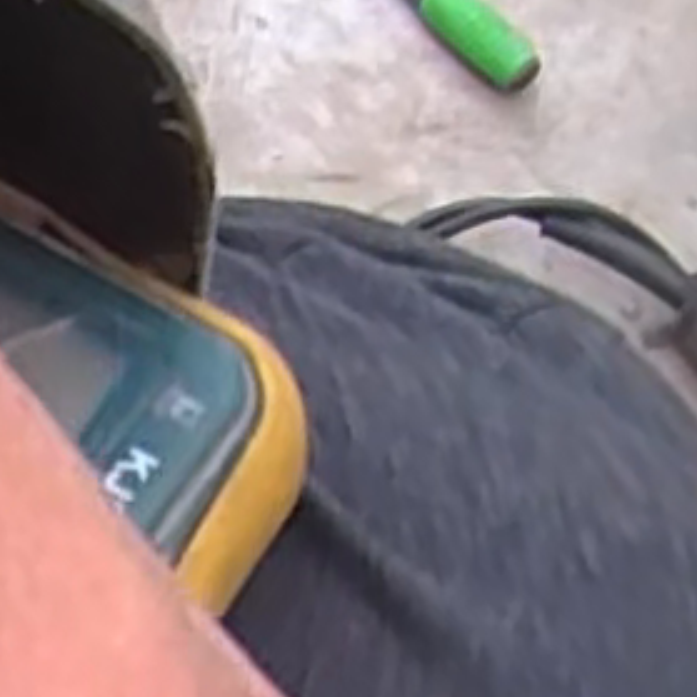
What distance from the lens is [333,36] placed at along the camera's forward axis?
0.740m

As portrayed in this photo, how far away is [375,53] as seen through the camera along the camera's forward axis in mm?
741

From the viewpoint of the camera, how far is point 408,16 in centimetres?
73.4

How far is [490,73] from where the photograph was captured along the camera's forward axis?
0.719 m

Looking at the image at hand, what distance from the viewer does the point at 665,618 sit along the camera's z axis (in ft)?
0.832

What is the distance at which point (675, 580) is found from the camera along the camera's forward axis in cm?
25.7
